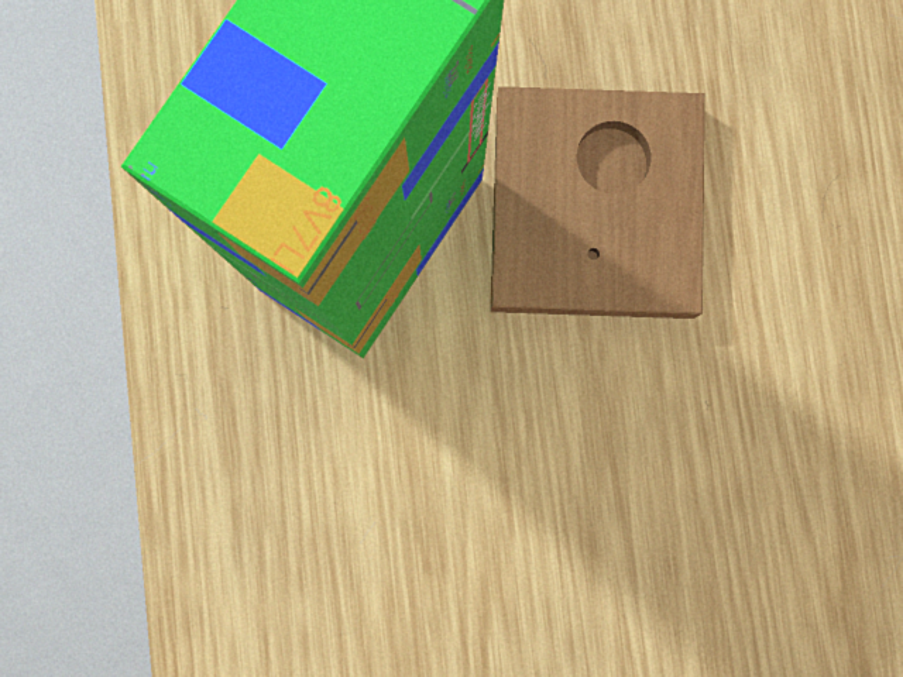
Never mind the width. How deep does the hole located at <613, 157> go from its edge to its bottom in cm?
About 1 centimetre.
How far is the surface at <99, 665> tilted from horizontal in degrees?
About 0 deg.
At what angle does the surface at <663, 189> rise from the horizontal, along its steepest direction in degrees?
About 0 deg.
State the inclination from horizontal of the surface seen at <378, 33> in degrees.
About 0 deg.
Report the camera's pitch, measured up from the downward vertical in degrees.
About 6 deg.
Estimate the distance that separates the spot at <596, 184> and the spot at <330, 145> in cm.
About 19 centimetres.
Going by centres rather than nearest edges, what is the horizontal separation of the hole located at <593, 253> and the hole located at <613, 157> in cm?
About 3 centimetres.
